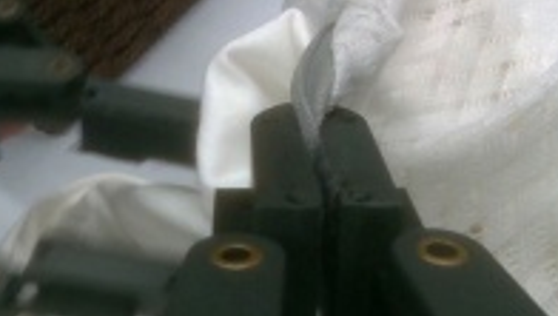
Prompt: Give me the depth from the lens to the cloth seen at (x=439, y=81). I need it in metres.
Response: 0.158 metres.

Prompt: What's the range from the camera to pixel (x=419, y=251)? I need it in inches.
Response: 2.8 inches.

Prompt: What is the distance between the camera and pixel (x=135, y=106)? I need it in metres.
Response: 0.157 metres.

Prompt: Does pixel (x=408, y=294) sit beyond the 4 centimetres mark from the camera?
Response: Yes.

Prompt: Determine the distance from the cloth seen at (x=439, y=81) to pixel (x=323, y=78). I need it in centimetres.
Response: 4.9 centimetres.

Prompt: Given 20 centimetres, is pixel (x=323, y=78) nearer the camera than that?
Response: Yes.

